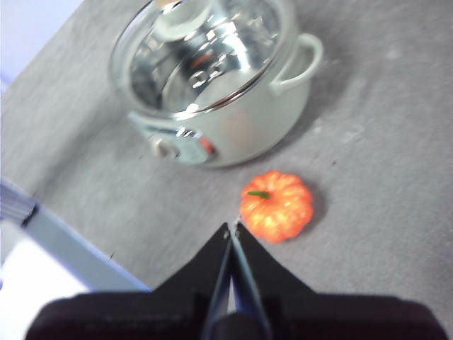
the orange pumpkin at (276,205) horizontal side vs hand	right
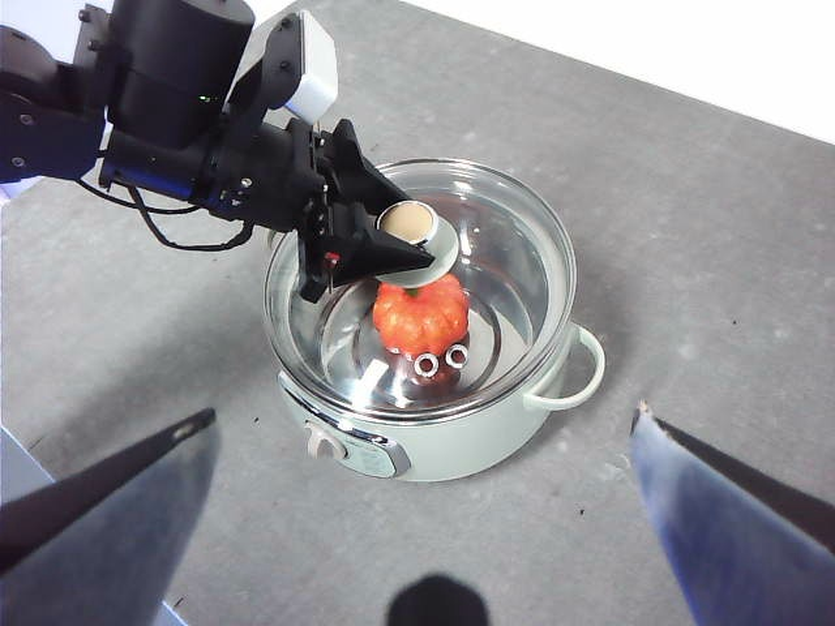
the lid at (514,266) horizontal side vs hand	right
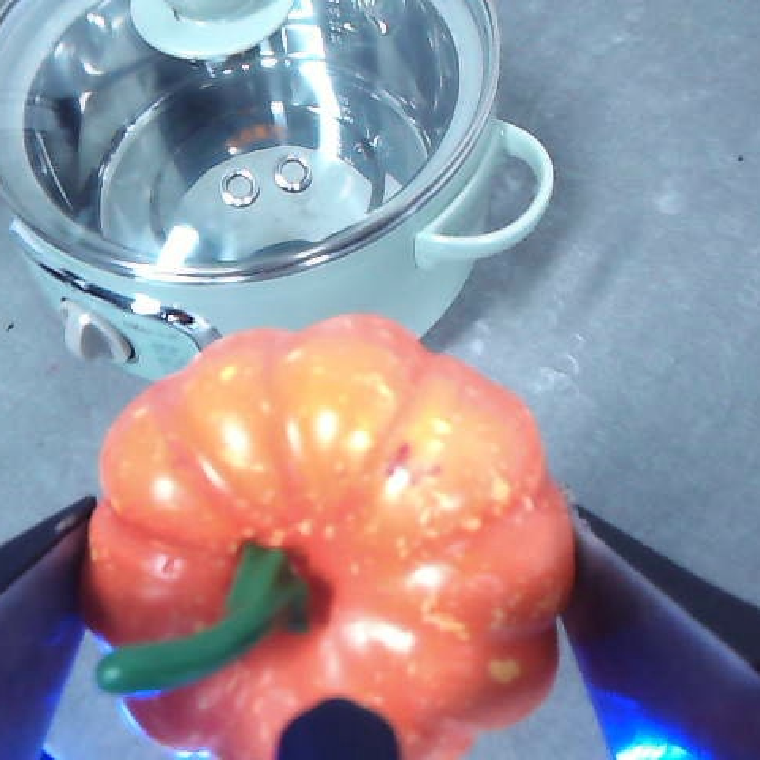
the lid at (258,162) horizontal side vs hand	left
